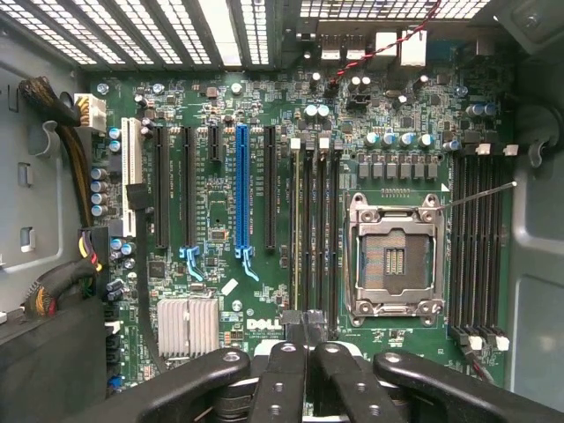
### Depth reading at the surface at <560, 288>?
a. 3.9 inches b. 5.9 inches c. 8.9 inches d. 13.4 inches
c. 8.9 inches

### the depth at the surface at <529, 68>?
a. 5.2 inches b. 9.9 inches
b. 9.9 inches

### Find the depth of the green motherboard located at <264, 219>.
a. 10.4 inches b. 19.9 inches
a. 10.4 inches

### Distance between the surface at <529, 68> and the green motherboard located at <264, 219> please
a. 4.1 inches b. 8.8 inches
b. 8.8 inches

